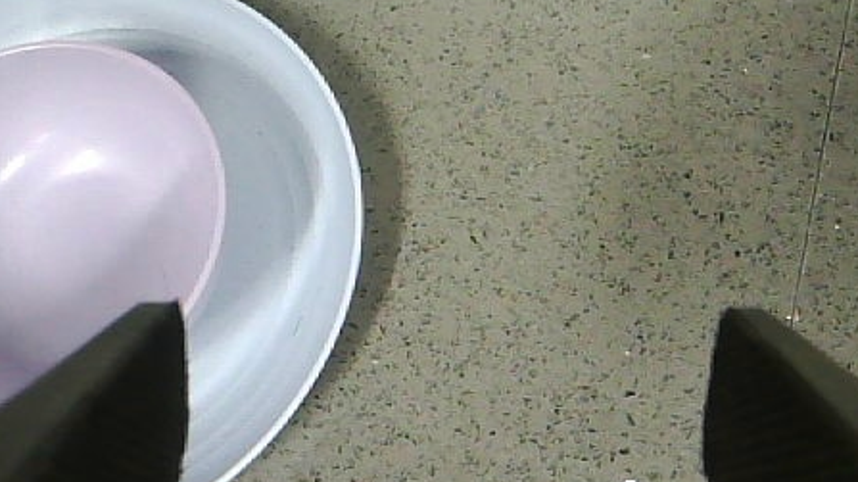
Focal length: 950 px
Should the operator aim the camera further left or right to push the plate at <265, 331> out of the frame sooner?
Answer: right
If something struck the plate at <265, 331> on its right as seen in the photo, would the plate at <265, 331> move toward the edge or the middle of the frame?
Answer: the edge
